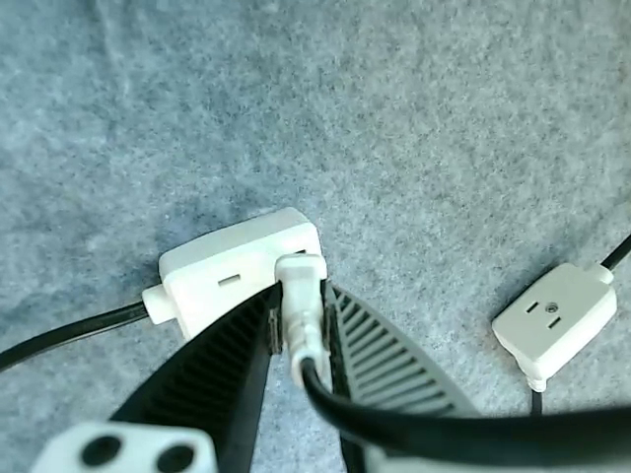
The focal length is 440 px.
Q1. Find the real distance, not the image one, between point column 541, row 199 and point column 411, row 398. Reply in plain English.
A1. Around 13.1 centimeters, point to point.

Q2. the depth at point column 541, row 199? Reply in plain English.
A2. Around 18.3 centimeters.

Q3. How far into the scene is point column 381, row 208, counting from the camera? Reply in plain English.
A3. It's 16.0 centimeters away.

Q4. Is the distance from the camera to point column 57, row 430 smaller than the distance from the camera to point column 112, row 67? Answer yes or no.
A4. no

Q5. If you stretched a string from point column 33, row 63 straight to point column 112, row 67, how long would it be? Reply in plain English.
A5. I'd say 1.9 centimeters.

